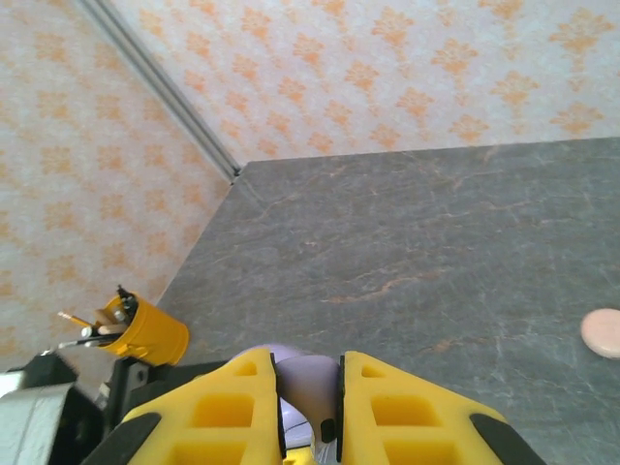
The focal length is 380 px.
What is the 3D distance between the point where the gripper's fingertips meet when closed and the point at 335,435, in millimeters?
17

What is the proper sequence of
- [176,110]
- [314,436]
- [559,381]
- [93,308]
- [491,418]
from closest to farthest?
1. [491,418]
2. [314,436]
3. [559,381]
4. [93,308]
5. [176,110]

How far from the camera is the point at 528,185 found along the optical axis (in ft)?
1.734

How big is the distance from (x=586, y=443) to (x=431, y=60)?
481 mm

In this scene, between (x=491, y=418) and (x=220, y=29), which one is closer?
(x=491, y=418)

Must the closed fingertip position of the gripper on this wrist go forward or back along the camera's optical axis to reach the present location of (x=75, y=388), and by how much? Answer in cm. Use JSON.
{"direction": "forward", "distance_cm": 4.5}

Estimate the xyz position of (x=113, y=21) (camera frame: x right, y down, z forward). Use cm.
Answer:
(-37.2, -38.6, 69.7)

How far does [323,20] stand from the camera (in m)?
0.552

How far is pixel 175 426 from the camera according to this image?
6.0 cm

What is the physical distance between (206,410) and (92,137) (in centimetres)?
77.0

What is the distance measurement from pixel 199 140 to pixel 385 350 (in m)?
0.650

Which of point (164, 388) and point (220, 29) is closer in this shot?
point (164, 388)

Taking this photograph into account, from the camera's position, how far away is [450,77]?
54.4 cm

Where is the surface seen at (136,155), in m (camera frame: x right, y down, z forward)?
(-0.363, -0.151, 0.770)

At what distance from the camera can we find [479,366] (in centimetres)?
41.4

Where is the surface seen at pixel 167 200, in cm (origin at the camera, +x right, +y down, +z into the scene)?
(-32.4, -6.5, 83.3)

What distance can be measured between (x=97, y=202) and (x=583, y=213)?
78.8 centimetres

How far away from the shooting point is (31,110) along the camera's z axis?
2.037 ft

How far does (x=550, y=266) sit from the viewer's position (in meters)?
0.446

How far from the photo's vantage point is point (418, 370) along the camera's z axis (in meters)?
0.441

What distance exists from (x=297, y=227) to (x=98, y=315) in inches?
13.90

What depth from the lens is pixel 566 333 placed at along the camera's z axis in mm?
396

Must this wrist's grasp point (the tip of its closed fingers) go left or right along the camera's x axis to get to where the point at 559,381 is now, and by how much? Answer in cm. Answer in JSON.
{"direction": "right", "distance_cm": 24.4}

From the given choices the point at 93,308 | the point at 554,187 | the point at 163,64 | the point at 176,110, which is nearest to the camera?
the point at 554,187

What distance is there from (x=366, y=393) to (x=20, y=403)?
12.7cm

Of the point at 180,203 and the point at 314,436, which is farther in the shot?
the point at 180,203

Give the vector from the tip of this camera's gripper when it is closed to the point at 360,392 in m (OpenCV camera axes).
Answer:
(0.008, -0.005, -0.023)
